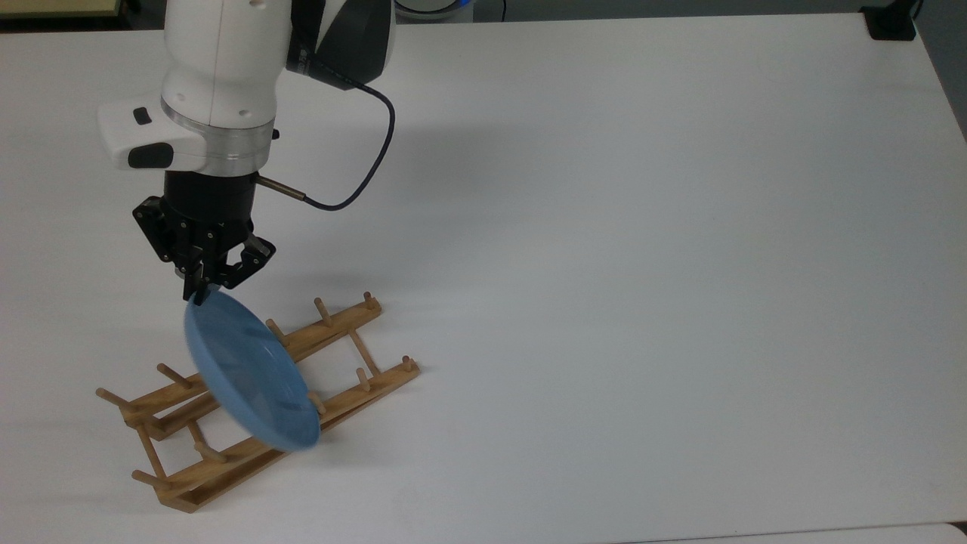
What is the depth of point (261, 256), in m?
0.62
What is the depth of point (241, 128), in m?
0.53
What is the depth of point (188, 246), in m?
0.63
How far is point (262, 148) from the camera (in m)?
0.56
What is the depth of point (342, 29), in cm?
55.9
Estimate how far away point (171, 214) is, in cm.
61.3
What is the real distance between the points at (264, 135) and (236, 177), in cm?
5.1
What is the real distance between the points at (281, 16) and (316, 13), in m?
0.07
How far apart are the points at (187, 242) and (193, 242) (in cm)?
0.7
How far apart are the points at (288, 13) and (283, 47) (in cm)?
2.6
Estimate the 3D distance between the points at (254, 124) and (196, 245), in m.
0.16
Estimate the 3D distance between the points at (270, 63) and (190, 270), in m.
0.25
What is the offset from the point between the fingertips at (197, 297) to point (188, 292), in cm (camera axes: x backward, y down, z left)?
1.2, -0.5, 0.4
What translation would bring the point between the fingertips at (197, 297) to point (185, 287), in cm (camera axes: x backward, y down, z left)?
2.1, -1.0, 0.3
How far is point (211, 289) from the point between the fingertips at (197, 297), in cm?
3.1
